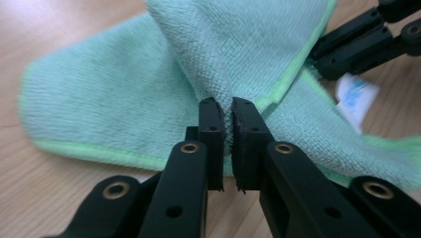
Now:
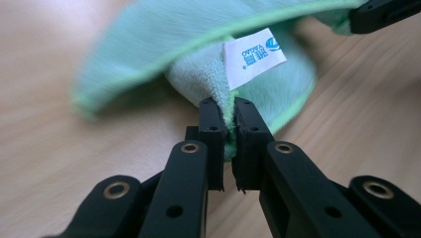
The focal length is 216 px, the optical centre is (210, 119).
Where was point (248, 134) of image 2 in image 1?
on the gripper
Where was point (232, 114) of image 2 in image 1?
moved
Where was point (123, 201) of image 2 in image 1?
on the gripper
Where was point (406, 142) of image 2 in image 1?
hidden
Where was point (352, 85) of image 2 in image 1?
hidden
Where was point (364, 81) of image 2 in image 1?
hidden
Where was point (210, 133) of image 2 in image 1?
on the gripper
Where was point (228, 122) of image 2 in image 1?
moved
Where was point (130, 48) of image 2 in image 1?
out of view
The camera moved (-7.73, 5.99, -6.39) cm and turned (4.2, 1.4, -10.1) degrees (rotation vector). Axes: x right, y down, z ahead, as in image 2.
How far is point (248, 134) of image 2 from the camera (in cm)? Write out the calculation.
Same point in image 1: it moves with the camera, so can't triangulate
Depth: about 8.0 cm
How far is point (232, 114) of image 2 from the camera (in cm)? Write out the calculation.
Same point in image 1: it moved, so can't triangulate
Depth: about 10.3 cm
